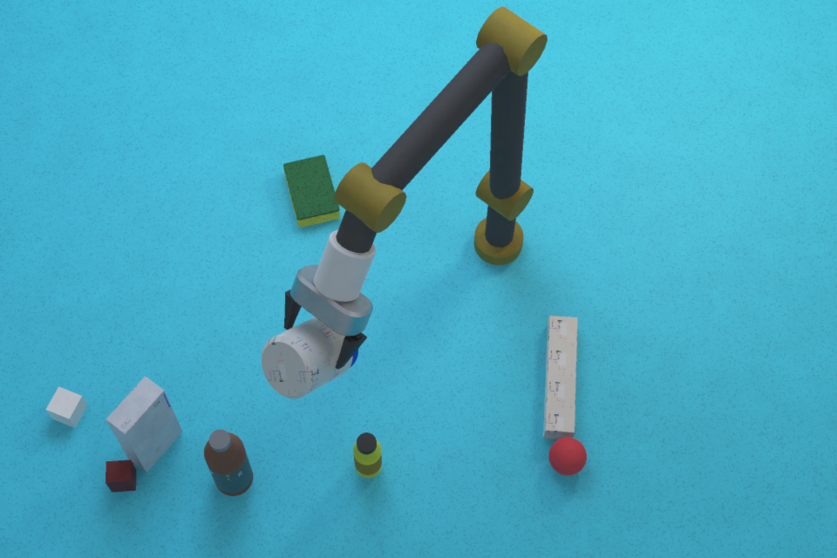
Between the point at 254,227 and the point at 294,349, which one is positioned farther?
the point at 254,227

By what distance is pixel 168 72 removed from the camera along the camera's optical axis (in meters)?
2.408

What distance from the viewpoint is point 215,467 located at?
6.396 feet

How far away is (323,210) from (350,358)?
1.651 ft

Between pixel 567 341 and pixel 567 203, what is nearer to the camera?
pixel 567 341

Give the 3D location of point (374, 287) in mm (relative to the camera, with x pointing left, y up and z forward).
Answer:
(73, -14, 2220)

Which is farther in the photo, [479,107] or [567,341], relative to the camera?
[479,107]

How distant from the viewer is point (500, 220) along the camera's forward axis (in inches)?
83.93

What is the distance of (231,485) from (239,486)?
2.1cm

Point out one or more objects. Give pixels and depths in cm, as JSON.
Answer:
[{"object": "box", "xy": [561, 377], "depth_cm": 211.2}]

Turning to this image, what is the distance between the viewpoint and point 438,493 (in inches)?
81.29

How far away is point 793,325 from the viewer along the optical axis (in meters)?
2.193

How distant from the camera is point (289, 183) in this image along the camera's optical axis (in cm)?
227.0

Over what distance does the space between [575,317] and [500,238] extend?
0.176 m

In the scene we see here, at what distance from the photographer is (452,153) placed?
2336 millimetres

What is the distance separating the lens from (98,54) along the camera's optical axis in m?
2.425

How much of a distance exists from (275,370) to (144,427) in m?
0.285

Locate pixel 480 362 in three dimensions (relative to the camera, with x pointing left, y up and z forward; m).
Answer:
(-0.100, -0.134, 2.162)
